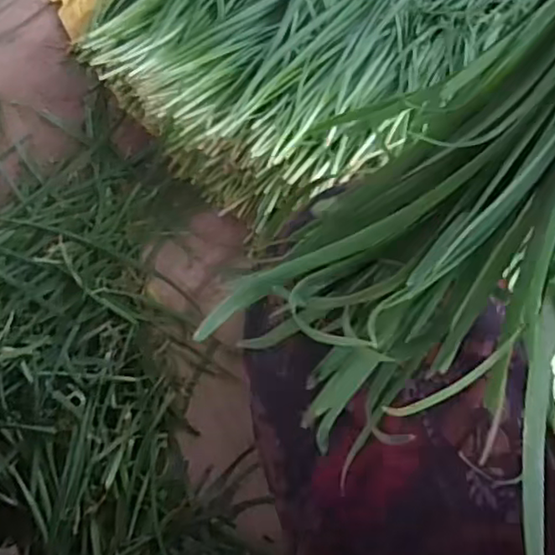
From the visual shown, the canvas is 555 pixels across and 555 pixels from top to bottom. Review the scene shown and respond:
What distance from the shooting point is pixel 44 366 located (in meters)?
0.639

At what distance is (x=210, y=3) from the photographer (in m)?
0.628

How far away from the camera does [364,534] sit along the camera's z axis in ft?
1.031

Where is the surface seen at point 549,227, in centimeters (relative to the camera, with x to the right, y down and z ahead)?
(9.0, -1.8, 20.1)

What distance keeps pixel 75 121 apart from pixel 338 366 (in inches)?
23.00

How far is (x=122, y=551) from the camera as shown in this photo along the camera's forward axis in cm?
61.8

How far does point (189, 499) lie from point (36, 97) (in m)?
0.478

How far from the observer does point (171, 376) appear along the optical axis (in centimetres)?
67.2

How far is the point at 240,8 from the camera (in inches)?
25.45

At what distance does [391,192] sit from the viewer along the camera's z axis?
0.250 m

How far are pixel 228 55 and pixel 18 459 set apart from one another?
430 millimetres

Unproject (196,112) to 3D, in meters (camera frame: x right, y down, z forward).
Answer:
(-0.082, -0.173, 0.614)

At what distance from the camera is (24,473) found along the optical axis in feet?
1.997

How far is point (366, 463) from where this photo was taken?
294mm

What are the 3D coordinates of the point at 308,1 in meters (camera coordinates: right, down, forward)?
(0.034, -0.294, 0.608)
